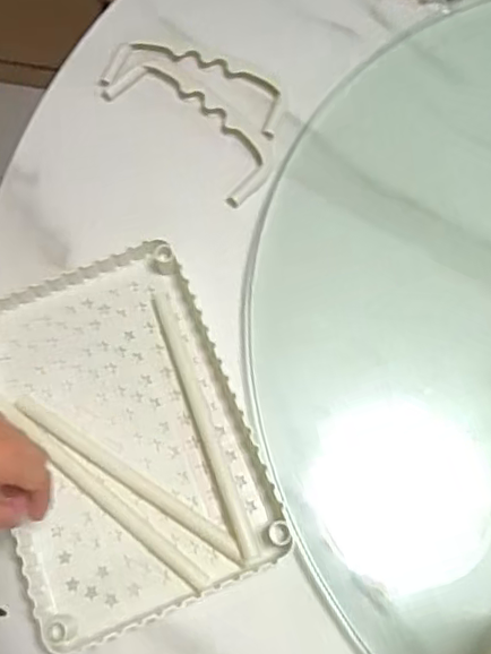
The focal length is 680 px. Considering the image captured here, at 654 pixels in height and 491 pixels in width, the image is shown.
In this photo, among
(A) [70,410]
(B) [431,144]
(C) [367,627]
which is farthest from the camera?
(B) [431,144]

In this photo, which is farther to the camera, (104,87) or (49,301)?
(104,87)

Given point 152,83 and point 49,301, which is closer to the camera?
point 49,301

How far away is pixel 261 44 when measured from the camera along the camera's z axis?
67.2cm

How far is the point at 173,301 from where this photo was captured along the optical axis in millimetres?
601

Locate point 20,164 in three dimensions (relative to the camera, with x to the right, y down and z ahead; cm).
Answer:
(-22.0, -15.8, 64.5)

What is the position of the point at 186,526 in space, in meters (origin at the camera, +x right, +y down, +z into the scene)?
(-0.047, 0.158, 0.548)

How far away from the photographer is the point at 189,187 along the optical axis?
63.6cm

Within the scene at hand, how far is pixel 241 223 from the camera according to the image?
2.065ft

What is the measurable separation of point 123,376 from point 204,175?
0.674 feet

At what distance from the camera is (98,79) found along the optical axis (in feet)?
2.207

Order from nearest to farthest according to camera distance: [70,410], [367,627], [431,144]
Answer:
[367,627]
[70,410]
[431,144]

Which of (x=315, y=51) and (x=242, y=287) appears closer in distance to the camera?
(x=242, y=287)

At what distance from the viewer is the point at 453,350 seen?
58.1 cm

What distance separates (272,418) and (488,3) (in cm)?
49.0

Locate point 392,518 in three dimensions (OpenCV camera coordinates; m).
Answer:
(0.113, 0.147, 0.537)

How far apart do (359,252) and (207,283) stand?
14.2cm

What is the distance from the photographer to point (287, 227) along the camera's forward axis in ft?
2.066

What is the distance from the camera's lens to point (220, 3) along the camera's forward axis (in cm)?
67.4

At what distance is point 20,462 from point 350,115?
44.9 cm

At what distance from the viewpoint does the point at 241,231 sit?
0.629 metres

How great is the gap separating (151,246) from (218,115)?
0.160 meters

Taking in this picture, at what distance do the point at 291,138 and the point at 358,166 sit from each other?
71 millimetres
